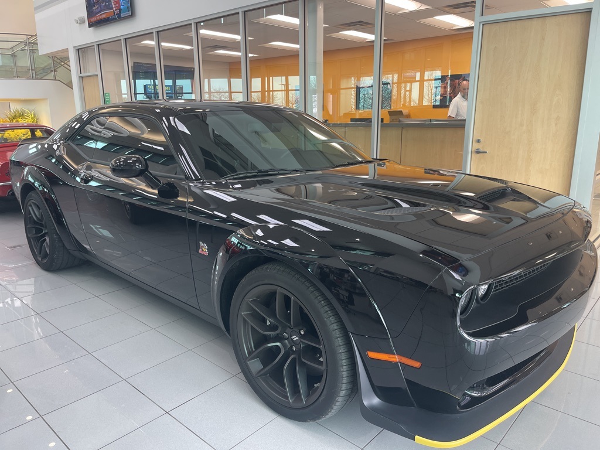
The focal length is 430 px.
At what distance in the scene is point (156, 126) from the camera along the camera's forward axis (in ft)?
7.91

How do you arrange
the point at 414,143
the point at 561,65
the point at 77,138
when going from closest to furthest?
the point at 77,138
the point at 561,65
the point at 414,143

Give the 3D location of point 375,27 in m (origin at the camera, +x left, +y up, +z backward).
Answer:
(-0.97, 2.52, -5.55)

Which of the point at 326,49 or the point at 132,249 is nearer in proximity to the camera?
the point at 132,249

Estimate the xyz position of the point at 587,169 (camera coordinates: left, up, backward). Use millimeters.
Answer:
(-2673, 515, -4043)

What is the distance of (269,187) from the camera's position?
6.86 ft

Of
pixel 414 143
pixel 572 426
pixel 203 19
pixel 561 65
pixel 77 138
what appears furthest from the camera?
pixel 203 19

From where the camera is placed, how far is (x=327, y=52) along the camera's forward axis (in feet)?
22.3

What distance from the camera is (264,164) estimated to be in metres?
2.38

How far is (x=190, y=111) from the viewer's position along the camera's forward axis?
8.14 feet

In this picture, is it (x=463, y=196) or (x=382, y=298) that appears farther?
(x=463, y=196)

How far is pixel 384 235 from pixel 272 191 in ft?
2.30

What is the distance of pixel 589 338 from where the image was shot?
2607 millimetres

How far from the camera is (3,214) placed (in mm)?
6289

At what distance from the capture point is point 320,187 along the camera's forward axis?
6.77ft

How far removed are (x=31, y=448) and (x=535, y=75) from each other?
4.77 m

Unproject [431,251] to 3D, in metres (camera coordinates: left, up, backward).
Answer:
(-0.42, -0.08, -1.38)

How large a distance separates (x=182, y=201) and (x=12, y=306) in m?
1.82

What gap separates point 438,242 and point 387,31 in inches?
288

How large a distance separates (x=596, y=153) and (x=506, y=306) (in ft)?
11.1

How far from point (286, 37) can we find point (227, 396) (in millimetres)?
5928

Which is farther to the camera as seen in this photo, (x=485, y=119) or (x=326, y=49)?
(x=326, y=49)

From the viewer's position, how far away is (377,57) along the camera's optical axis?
18.3 feet
